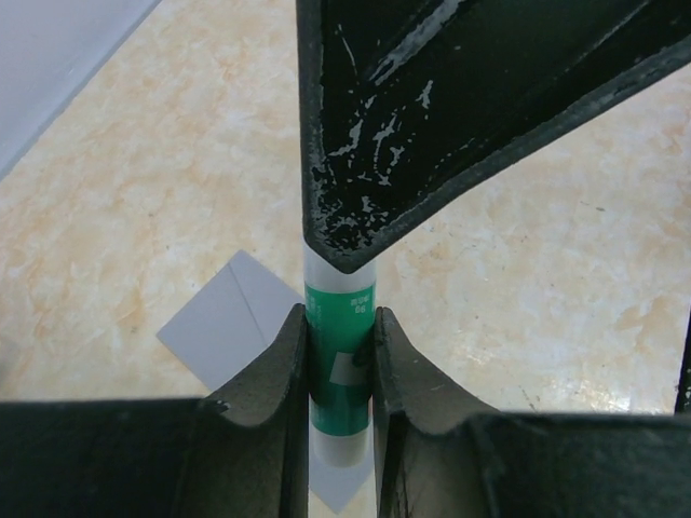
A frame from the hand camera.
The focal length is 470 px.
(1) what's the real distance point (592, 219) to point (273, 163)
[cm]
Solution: 31.8 centimetres
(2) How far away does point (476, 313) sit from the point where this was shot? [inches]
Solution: 15.7 inches
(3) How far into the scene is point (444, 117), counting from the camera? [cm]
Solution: 7.2 centimetres
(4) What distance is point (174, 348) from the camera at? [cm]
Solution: 41.6 centimetres
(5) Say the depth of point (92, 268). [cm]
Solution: 46.6 centimetres
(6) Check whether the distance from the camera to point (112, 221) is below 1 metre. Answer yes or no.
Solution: yes
